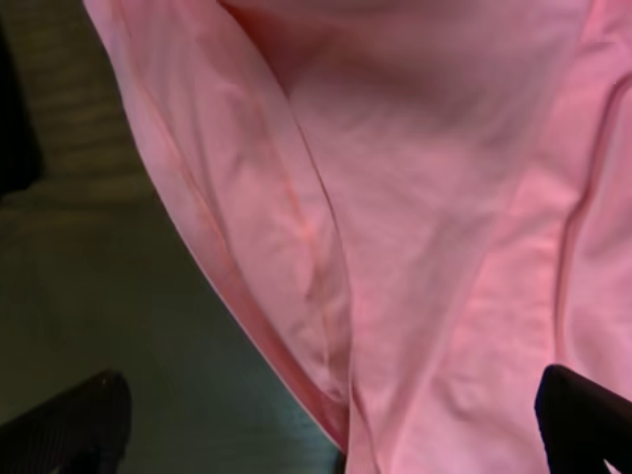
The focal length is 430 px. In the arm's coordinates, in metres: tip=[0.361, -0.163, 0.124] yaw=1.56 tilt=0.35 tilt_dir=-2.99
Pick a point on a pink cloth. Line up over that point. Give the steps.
Pink cloth: pixel (445, 166)
Going straight down, the gripper lands at: (338, 274)
Offset right in the picture ≈ 0.052 m
Offset up in the picture ≈ 0.057 m
Picture right, in the arm's axes = (cos(yaw), sin(yaw)) = (cos(1.56), sin(1.56)) = (0.011, 1.000)
Picture up, in the arm's axes = (-sin(yaw), cos(yaw)) = (-1.000, 0.011)
Move = offset right × picture right + offset up × picture up = 0.052 × (0.011, 1.000) + 0.057 × (-1.000, 0.011) = (-0.056, 0.053) m
New position = tip + move = (0.361, -0.163) + (-0.056, 0.053) = (0.305, -0.110) m
Length of the move = √((-0.056)² + 0.053²) = 0.077 m
Already lined up (within 0.02 m)? 0.077 ≥ 0.02, so no
